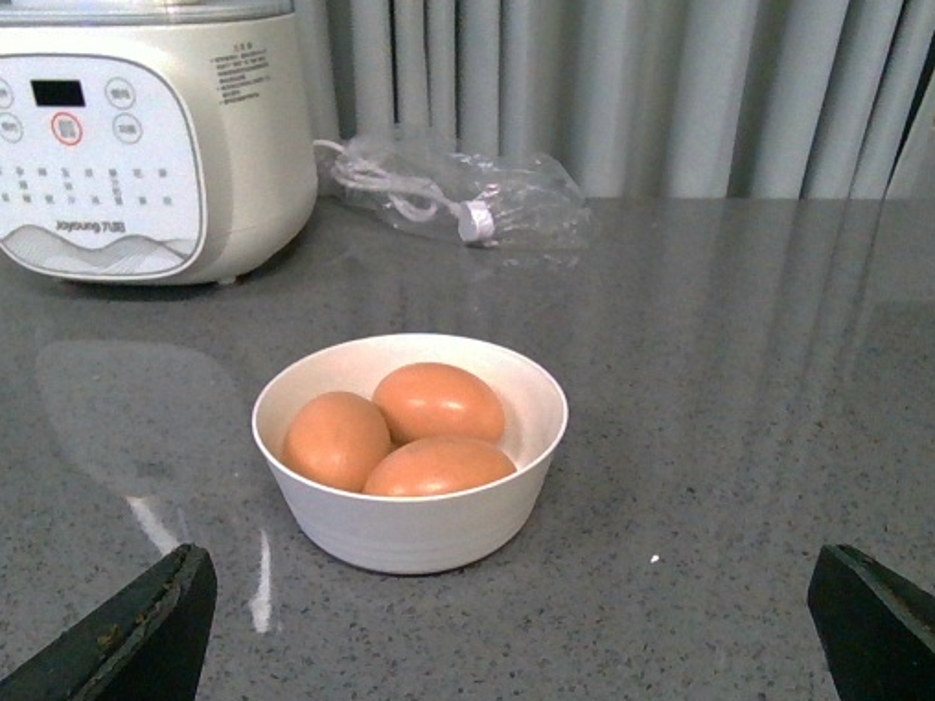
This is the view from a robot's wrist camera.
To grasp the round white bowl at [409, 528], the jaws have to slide left.
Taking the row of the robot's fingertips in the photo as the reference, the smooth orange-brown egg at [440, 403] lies above it.
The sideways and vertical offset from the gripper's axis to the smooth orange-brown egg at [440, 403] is 0.8 centimeters to the left and 8.0 centimeters down.
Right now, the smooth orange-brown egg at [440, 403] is 19.7 centimeters from the gripper tips.
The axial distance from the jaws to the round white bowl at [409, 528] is 11.0 centimeters.
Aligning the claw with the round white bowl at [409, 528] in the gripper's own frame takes 1.8 centimeters to the left and 8.6 centimeters down.
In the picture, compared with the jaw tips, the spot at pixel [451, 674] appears lower.
